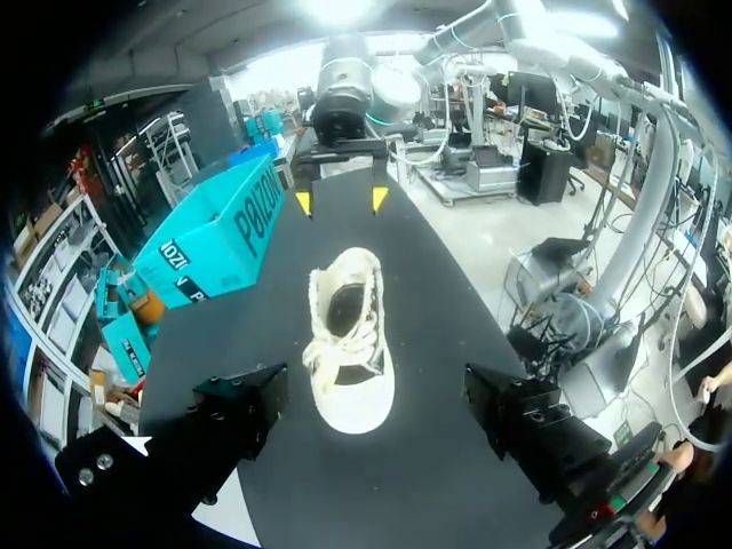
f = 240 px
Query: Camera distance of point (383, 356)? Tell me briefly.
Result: Close to 255mm.
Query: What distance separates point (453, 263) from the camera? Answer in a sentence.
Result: Point (453, 263) sits about 405mm away.
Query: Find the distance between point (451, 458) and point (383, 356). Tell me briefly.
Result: roughly 144mm
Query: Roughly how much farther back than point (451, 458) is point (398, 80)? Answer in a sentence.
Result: The gap is 120mm.
